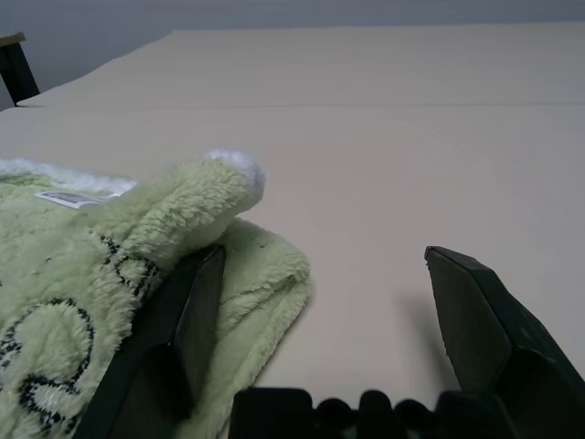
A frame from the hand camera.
What depth does the camera see pixel (364, 354) at? Report lengths in m.
Roughly 0.132 meters

Now determine: pixel (276, 202) or pixel (314, 26), which is farther from the camera?
Pixel (314, 26)

Could you tell me how far apart pixel (314, 26) and pixel (228, 268) really are? Report lengths in m.
Roughly 0.794 meters

Depth reading at pixel (151, 166)? Report lengths in m.
Roughly 0.262 meters

Quick one: depth of pixel (228, 268)? Report lengths in m.
Roughly 0.127 meters

the depth at pixel (166, 308)? Report lengths in m.
Roughly 0.083 meters

